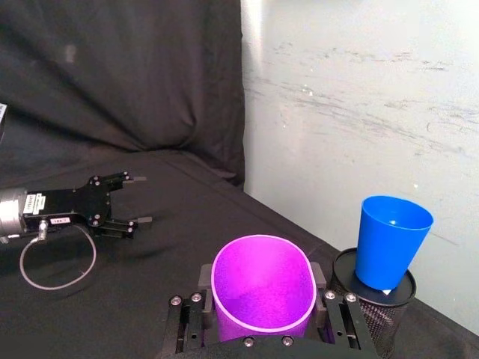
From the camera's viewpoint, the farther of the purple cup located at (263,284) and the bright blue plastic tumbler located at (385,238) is the bright blue plastic tumbler.
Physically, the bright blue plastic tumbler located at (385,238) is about 9.5 centimeters in length.
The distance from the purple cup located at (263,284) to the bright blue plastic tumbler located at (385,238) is 15.1 centimeters.
